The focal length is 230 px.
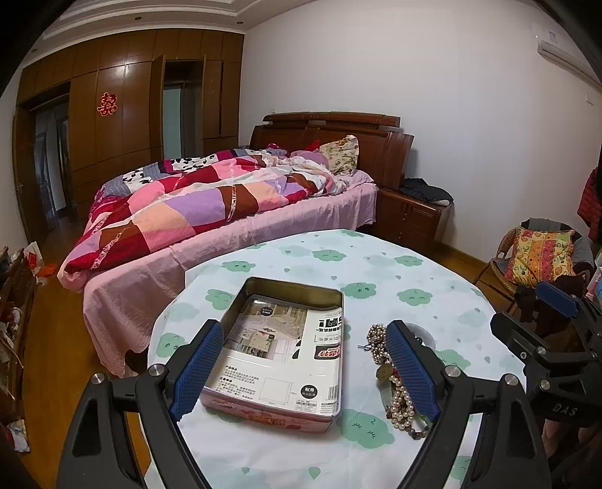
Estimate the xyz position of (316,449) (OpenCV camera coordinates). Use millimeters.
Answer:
(13, 188, 172)

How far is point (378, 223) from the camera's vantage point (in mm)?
1759

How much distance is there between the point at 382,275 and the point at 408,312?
10.5 cm

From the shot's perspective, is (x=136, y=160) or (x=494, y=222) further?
(x=136, y=160)

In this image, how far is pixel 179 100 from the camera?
110.26 inches

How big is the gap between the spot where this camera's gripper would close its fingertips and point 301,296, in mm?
227

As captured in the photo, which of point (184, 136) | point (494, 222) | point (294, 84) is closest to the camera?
point (494, 222)

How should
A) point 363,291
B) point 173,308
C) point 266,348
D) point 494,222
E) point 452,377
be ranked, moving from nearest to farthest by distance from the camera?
point 452,377 < point 266,348 < point 173,308 < point 363,291 < point 494,222

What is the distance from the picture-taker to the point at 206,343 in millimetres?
92

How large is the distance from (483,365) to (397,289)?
0.217m

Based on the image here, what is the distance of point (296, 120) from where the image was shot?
2.233 m

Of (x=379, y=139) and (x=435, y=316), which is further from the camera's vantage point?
(x=379, y=139)

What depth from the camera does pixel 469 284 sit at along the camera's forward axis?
419 mm

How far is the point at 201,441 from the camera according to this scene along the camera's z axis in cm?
16.2

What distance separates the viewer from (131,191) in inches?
46.22

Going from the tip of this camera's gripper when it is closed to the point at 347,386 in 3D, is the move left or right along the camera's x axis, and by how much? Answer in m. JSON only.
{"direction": "right", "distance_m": 0.053}

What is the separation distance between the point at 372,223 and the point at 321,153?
2.323ft

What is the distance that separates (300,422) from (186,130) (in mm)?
4030

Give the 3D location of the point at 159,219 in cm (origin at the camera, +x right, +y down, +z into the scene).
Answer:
(-56.5, -15.8, 77.4)

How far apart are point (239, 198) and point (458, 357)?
102.7 cm

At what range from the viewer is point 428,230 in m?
1.472

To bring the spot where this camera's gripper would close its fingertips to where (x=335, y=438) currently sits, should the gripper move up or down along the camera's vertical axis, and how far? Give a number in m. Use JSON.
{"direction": "down", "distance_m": 0.149}

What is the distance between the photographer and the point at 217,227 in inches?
36.83

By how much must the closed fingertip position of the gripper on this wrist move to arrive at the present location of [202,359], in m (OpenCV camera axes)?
(-0.043, 0.008, -0.045)

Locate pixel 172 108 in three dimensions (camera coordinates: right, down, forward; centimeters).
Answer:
(-217.5, -249.4, 277.1)

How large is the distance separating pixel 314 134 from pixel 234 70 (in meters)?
2.114
